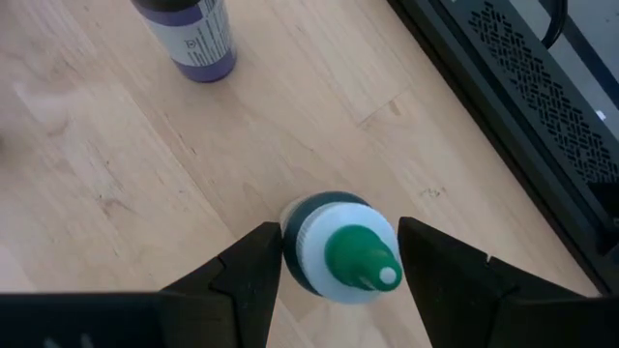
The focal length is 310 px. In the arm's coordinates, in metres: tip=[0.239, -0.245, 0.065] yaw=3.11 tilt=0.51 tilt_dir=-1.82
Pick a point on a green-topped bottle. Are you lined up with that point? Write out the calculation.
Green-topped bottle: at (340, 246)
Where the gripper would land: (341, 228)
Offset right in the picture ~ -0.006 m
Offset up in the picture ~ -0.003 m
Picture right, in the arm's axes = (cos(yaw), sin(yaw)) = (cos(3.11), sin(3.11)) = (-1.000, 0.032)
Picture up, in the arm's axes = (-sin(yaw), cos(yaw)) = (-0.032, -1.000)
Move = offset right * picture right + offset up * picture up = -0.006 * (-1.000, 0.032) + (-0.003) * (-0.032, -1.000) = (0.006, 0.003) m
Target = tip + move = (0.239, -0.245) + (0.006, 0.003) = (0.245, -0.242) m
Length of the move = sqrt(0.006**2 + 0.003**2) = 0.007 m
Lined up (within 0.02 m)? 0.007 < 0.02, so yes
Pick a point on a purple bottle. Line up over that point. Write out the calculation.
Purple bottle: at (189, 35)
Where the gripper would land: (341, 228)
Offset right in the picture ~ -0.058 m
Offset up in the picture ~ 0.076 m
Picture right, in the arm's axes = (cos(yaw), sin(yaw)) = (cos(3.11), sin(3.11)) = (-1.000, 0.032)
Picture up, in the arm's axes = (-sin(yaw), cos(yaw)) = (-0.032, -1.000)
Move = offset right * picture right + offset up * picture up = -0.058 * (-1.000, 0.032) + 0.076 * (-0.032, -1.000) = (0.056, -0.078) m
Target = tip + move = (0.239, -0.245) + (0.056, -0.078) = (0.295, -0.323) m
Length of the move = sqrt(0.056**2 + (-0.078)**2) = 0.096 m
Already lined up (within 0.02 m)? 0.096 >= 0.02, so no
